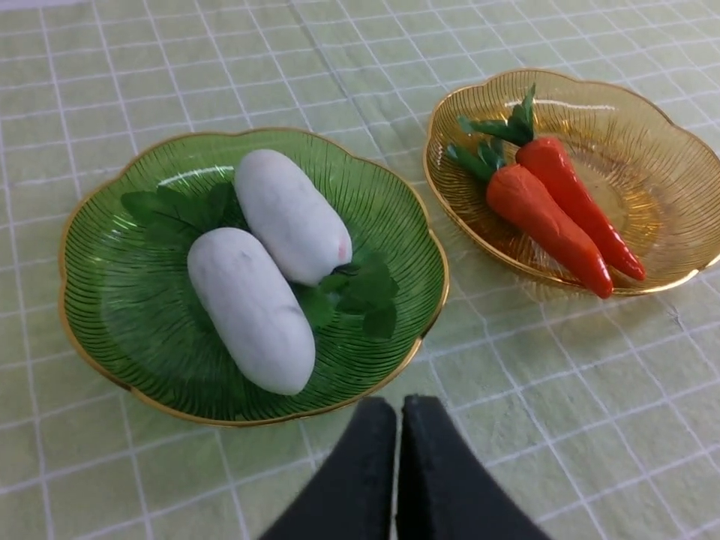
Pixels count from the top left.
The distance between the lens and the spot at (x=329, y=298) is 442 mm.
The camera is separated from the spot at (x=273, y=369) by 398 mm.
The distance separating the spot at (x=329, y=298) and the spot at (x=562, y=234) is roughly 170 mm.
distance from the spot at (x=163, y=227) to the spot at (x=541, y=301) is roughly 277 mm
The distance between the camera and the spot at (x=541, y=301) comes out to 493 mm.
